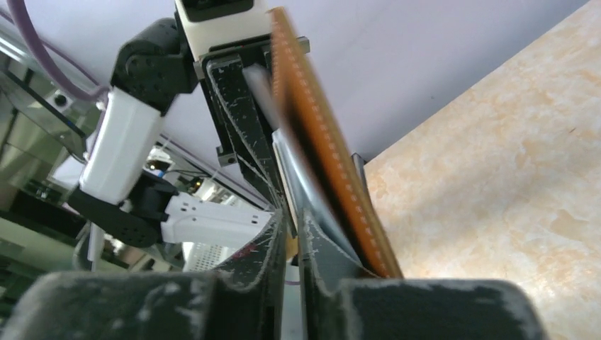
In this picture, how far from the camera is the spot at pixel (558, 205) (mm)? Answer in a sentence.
The estimated depth of the spot at pixel (558, 205) from the camera is 356 millimeters.
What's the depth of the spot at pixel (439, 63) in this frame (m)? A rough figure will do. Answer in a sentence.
The camera sees the spot at pixel (439, 63) at a depth of 0.61 meters.
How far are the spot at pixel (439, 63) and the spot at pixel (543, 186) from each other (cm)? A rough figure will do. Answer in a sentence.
The spot at pixel (543, 186) lies at a distance from the spot at pixel (439, 63) of about 33 centimeters.
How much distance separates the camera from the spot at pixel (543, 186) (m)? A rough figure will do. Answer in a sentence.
From the viewpoint of this photo, the spot at pixel (543, 186) is 0.38 meters away.
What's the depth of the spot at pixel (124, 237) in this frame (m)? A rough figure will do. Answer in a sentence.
The z-distance from the camera to the spot at pixel (124, 237) is 0.44 meters.
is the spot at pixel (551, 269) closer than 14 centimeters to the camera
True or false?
False
